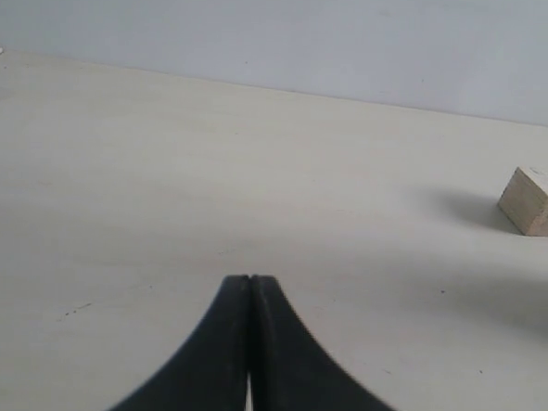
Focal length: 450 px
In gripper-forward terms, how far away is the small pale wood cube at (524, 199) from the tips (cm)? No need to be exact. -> 32 cm
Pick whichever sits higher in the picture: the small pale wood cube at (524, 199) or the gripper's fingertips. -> the small pale wood cube at (524, 199)
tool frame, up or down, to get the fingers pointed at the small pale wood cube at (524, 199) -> down
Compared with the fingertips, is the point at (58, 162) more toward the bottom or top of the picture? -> top
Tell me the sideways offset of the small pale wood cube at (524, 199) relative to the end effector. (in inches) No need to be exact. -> right: 11 in
